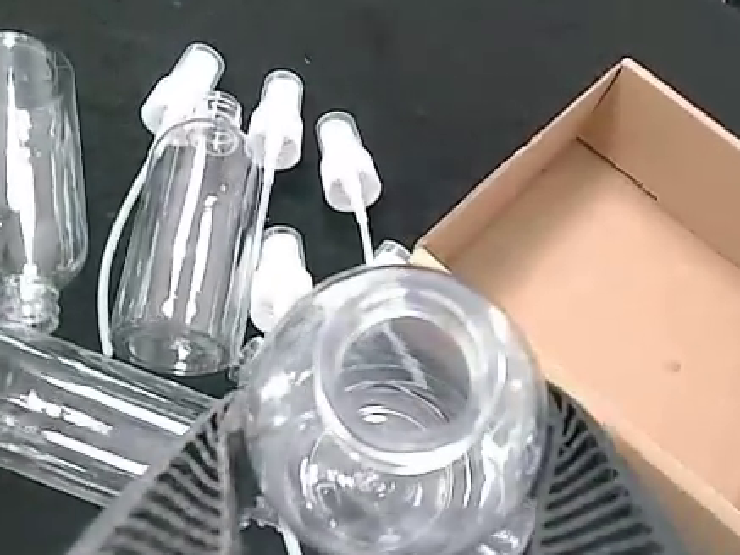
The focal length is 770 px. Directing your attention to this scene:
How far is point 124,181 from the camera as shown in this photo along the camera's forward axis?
0.307m

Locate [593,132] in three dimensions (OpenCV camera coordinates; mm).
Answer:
(104, -67, 353)

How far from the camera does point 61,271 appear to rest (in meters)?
0.265

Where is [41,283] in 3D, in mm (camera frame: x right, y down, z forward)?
(-107, 2, 258)

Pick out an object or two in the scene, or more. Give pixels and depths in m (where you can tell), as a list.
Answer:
- cardboard box [656, 283]: 0.330 m
- clear bottle [393, 427]

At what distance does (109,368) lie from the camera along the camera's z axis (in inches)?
9.70

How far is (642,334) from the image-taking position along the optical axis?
31.7cm

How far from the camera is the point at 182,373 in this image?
0.269m

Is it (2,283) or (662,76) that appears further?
(662,76)

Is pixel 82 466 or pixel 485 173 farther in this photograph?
pixel 485 173

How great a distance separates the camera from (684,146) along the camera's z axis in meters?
0.326

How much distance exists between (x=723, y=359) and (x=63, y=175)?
268mm

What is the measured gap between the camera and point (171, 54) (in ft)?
1.095

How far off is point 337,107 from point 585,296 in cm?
13.5

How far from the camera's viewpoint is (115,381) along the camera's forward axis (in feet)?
0.799

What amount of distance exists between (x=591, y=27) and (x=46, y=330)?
293mm

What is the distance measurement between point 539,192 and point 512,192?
0.080 ft
